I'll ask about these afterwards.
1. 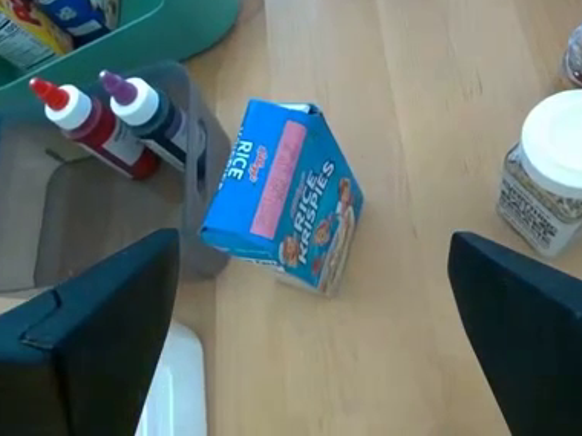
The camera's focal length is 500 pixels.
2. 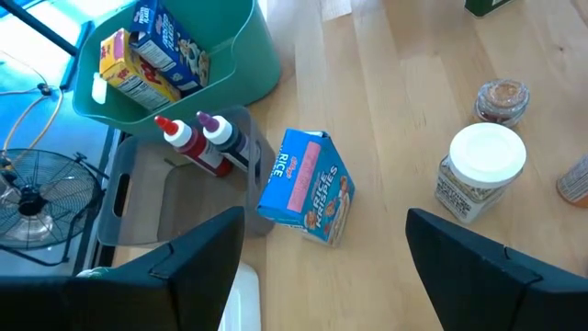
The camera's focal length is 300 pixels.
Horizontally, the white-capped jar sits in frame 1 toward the right.
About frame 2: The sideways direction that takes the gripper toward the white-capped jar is right.
